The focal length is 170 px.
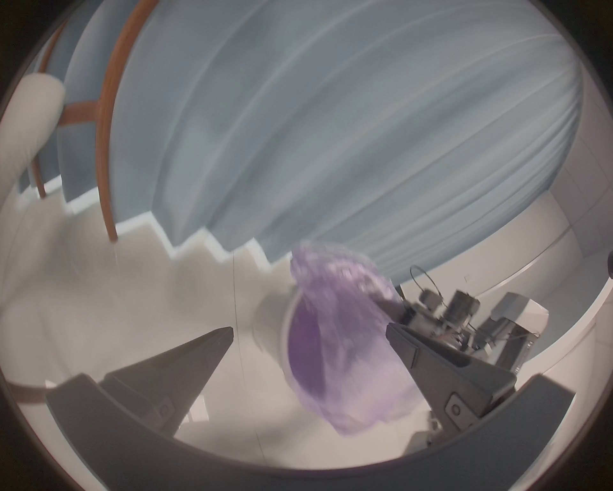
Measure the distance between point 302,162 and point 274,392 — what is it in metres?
0.69

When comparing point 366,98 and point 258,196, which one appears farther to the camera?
point 258,196

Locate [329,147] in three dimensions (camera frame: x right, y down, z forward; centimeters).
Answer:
(4.8, -20.7, 31.3)

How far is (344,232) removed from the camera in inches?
27.96

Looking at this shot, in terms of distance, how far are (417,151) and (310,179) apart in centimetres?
31.4

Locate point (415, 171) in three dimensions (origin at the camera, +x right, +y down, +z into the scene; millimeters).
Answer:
(309, -212, 391)

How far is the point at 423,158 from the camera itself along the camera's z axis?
0.36 metres

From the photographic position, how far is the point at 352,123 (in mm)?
278

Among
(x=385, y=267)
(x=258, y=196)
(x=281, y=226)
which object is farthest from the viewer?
(x=385, y=267)

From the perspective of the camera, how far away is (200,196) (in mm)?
321

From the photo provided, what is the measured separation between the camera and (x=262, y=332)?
0.54 meters

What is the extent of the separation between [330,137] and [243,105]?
181 millimetres

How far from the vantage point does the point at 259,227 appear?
18.37 inches

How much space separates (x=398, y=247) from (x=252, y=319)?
92.7 centimetres

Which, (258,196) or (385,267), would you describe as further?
(385,267)

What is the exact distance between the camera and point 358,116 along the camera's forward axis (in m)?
0.27

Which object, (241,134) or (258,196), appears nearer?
(241,134)

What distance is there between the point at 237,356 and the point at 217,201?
478 millimetres

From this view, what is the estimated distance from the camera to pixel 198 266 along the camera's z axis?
0.49 metres

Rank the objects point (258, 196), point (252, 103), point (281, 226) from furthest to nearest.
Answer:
point (281, 226), point (258, 196), point (252, 103)

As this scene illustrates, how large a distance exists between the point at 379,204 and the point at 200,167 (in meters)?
0.60

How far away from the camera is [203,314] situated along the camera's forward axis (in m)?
0.43

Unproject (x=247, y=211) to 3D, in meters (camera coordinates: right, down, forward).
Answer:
(-0.167, -0.098, 0.451)
